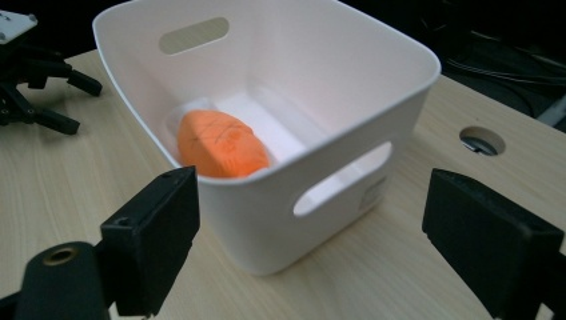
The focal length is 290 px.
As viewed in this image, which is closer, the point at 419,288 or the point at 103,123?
the point at 419,288

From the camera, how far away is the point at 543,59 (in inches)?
62.08

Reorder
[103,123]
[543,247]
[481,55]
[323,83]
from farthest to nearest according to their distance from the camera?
[481,55], [103,123], [323,83], [543,247]

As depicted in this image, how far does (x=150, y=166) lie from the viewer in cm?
33.6

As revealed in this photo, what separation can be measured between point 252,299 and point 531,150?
0.347 meters

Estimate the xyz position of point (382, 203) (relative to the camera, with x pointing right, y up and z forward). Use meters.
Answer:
(0.101, -0.044, 0.293)

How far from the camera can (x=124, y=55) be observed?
291 millimetres

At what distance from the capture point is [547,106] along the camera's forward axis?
142.8 cm

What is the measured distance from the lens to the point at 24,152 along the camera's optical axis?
357 millimetres

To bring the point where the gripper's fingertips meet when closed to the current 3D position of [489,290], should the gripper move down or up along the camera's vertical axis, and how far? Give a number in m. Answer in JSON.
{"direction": "down", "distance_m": 0.025}

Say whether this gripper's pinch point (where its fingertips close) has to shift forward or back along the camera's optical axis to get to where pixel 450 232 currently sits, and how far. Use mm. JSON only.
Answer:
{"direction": "back", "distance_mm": 29}

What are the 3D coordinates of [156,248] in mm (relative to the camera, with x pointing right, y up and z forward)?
(-30, -21, 69)

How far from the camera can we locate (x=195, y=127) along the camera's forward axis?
0.309m

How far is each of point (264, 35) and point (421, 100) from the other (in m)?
0.244

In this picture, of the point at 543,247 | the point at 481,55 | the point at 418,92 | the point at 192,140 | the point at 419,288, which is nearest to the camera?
the point at 543,247

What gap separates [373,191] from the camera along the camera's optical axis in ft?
0.804

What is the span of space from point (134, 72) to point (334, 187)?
0.243 meters

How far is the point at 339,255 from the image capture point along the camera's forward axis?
26.1 centimetres

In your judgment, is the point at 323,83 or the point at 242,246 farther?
the point at 323,83

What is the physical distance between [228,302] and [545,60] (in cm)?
209.2

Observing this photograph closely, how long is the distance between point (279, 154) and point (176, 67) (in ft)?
0.517

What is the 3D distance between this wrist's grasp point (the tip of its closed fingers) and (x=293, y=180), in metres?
0.045

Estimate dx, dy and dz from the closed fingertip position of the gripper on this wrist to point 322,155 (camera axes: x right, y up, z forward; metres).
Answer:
(0.013, 0.009, 0.044)

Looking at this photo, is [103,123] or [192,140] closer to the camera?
[192,140]

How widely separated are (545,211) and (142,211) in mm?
360

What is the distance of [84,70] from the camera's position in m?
0.480

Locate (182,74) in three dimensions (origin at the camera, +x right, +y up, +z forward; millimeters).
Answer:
(-121, 103, 348)
